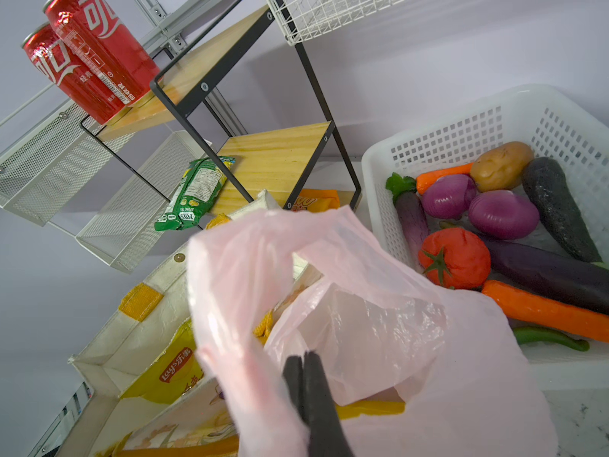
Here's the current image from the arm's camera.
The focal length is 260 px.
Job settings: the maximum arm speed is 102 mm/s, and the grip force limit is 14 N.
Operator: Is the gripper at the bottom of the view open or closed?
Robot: Closed or nearly closed
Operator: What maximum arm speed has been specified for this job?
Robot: The maximum arm speed specified is 102 mm/s.
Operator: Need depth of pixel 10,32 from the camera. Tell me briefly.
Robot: 44.1 cm or so.
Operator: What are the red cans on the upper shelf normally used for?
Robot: Holding beverages
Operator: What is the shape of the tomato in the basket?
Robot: The tomato is round and slightly flattened.
